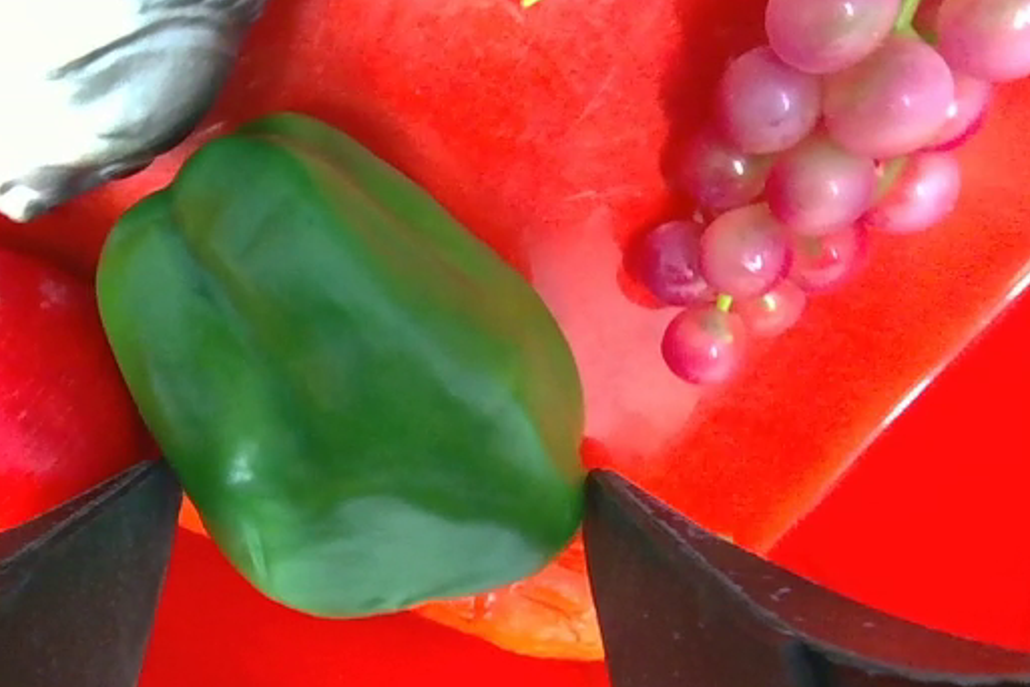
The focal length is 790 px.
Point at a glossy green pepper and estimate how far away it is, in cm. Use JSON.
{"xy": [342, 374], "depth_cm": 12.2}
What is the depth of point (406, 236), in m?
0.13
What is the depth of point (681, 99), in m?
0.16
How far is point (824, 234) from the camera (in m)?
0.15
